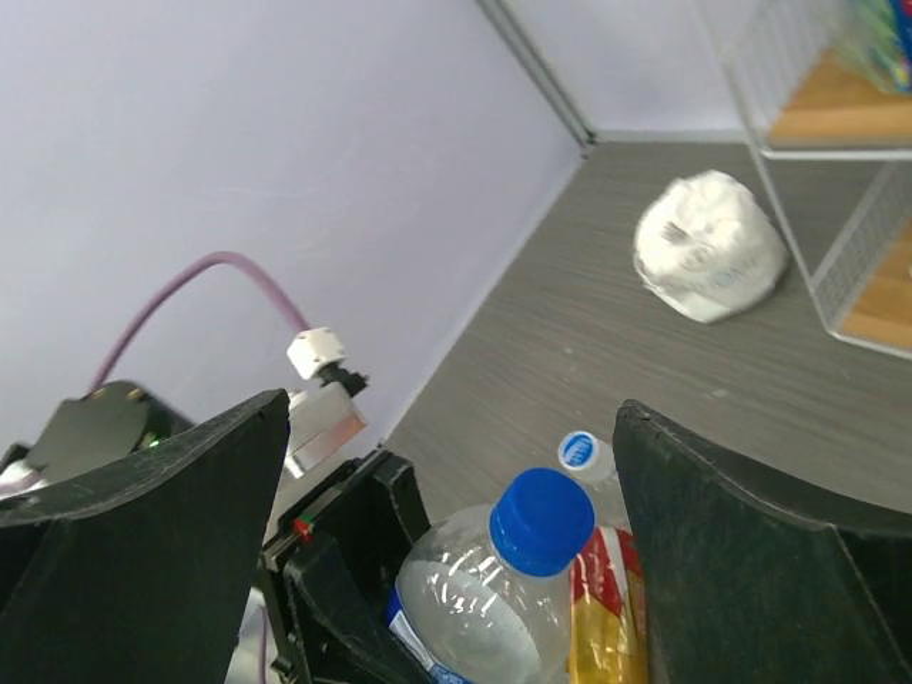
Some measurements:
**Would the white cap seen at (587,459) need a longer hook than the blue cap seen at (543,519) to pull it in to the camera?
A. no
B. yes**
B

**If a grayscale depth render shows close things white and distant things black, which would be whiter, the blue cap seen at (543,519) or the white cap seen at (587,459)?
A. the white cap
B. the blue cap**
B

